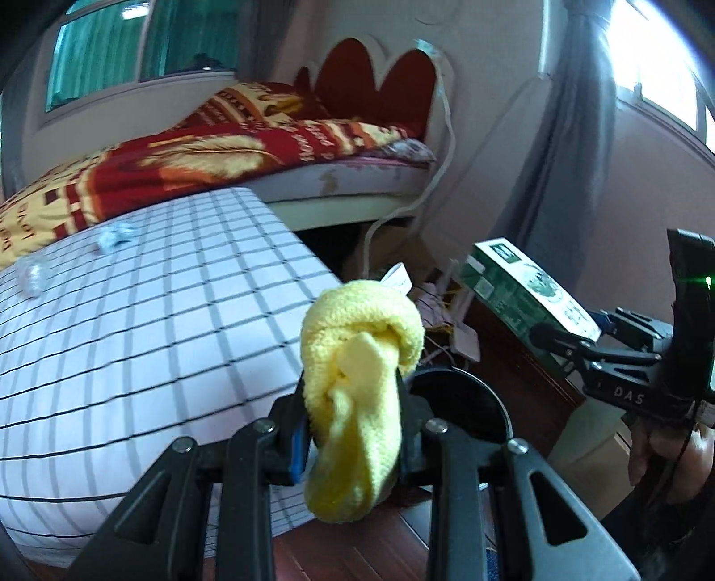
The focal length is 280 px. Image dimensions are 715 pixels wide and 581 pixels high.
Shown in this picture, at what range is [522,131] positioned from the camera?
23.58 inches

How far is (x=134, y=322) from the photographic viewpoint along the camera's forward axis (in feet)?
0.676

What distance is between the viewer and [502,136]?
2.176ft

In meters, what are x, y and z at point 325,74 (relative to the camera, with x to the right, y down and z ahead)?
(-0.136, -1.356, 1.183)

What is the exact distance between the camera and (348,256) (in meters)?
1.076

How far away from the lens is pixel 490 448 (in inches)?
2.71

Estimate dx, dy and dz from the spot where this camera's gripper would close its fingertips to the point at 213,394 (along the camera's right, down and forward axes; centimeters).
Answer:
(-9.5, 2.8, 3.8)

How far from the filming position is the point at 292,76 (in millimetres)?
1470

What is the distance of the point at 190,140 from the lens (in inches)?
20.33

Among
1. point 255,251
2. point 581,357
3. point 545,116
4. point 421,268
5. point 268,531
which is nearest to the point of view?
point 268,531

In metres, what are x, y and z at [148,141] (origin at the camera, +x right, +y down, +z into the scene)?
(-0.726, -0.590, 0.653)

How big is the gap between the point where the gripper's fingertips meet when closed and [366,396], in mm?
47

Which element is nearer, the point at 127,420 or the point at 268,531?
the point at 268,531

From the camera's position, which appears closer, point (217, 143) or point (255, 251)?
point (255, 251)

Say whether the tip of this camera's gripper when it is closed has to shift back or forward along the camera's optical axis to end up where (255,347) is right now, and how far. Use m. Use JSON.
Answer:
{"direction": "forward", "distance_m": 0.076}

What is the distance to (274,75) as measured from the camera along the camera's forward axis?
141.9cm

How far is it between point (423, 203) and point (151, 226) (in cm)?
95.3

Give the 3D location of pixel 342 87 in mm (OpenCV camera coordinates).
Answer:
(-32, -1138, 1101)

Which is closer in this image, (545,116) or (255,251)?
(255,251)

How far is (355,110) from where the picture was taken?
42.41 inches

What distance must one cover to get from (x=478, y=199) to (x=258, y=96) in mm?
1200

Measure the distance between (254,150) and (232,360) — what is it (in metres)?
0.558

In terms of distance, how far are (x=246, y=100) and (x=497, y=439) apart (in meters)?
1.672

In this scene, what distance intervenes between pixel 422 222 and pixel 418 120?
0.424 metres

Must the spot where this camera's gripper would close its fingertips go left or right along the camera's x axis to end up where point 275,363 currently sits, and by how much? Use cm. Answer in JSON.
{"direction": "left", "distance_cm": 5.5}

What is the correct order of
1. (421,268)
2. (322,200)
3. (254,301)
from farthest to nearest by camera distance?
(421,268) → (322,200) → (254,301)

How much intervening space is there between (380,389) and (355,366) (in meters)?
0.012
